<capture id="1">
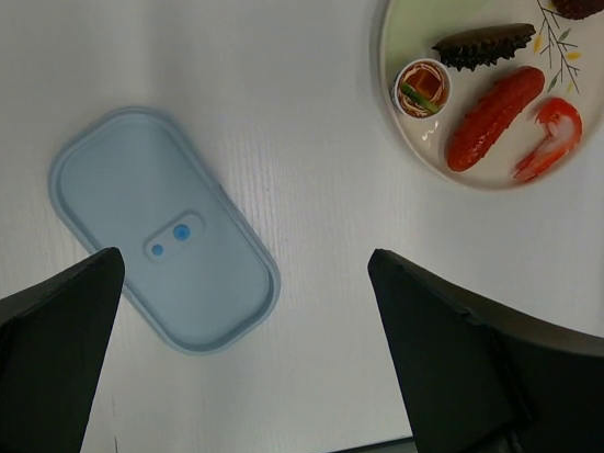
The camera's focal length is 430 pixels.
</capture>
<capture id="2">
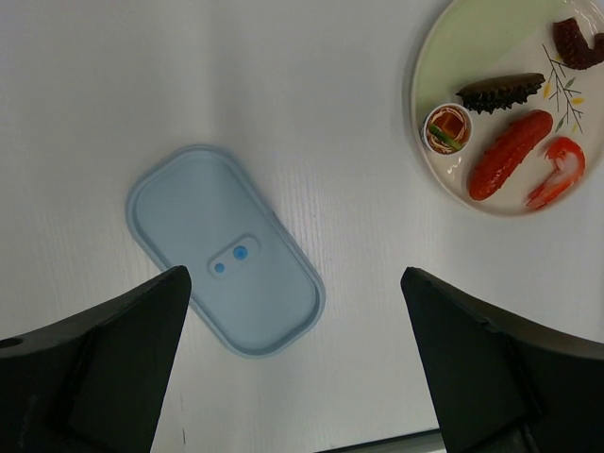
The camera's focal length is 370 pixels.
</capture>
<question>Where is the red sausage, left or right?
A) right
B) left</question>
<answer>A) right</answer>
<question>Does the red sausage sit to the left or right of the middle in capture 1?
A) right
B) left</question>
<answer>A) right</answer>
